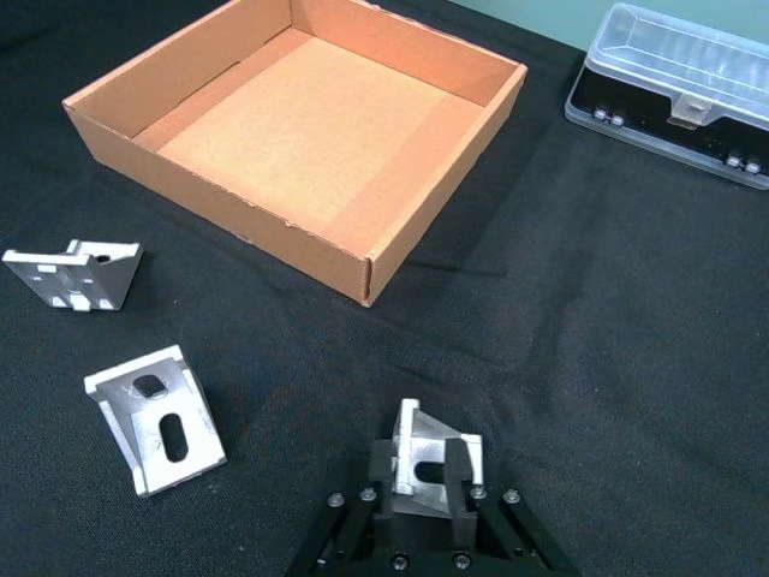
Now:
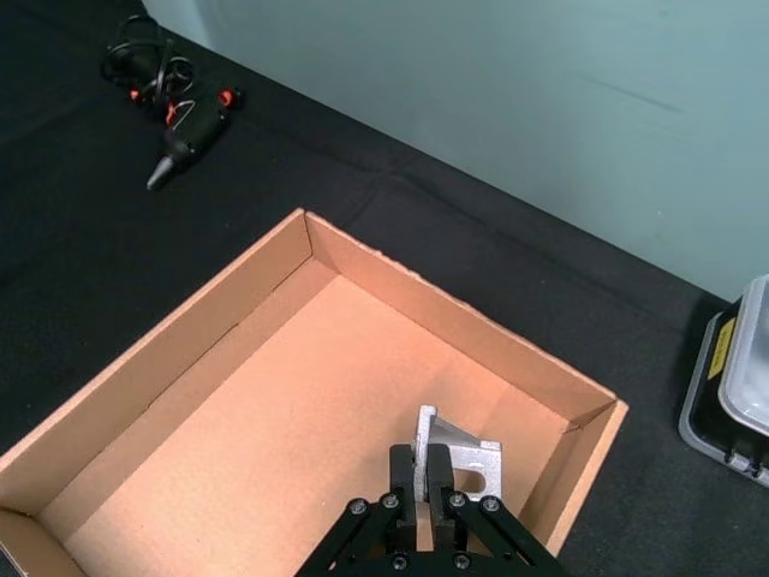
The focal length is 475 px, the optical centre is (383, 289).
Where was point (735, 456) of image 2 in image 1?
[598, 111]
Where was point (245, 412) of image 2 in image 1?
[255, 106]
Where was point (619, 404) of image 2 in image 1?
[520, 66]
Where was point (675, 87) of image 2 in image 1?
out of view
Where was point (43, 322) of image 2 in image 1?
[74, 62]
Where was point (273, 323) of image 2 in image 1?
[267, 62]
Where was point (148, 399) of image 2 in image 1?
[178, 96]
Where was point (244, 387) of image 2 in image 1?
[251, 94]
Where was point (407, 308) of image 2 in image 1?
[370, 48]
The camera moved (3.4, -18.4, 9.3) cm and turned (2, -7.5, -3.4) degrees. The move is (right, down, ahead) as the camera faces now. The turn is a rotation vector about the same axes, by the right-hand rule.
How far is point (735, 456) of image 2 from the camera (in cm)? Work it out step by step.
Same point in image 1: (598, 111)
Lens distortion: small
Corrected for the turn = (598, 111) rotated by (-2, 7.5, 3.4) degrees = (685, 133)
Parallax in y = 133 − 456 = -323 px
Pixels from centre = 133 − 289 = -156 px
Depth = (focal length × move down − pixels from centre × move ahead) ÷ parallax = (475 × (-18.4) − (-156) × 9.3) ÷ (-323) = (-8740 − (-1450.8)) ÷ (-323) = -7289.2 ÷ (-323) = 22.6 cm
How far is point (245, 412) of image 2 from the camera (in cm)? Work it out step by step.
Same point in image 1: (255, 106)
Lens distortion: small
Corrected for the turn = (255, 106) rotated by (-2, 7.5, 3.4) degrees = (331, 124)
Parallax in y = 124 − 412 = -288 px
Pixels from centre = 124 − 289 = -165 px
Depth = (focal length × move down − pixels from centre × move ahead) ÷ parallax = (475 × (-18.4) − (-165) × 9.3) ÷ (-288) = (-8740 − (-1534.5)) ÷ (-288) = -7205.5 ÷ (-288) = 25.0 cm
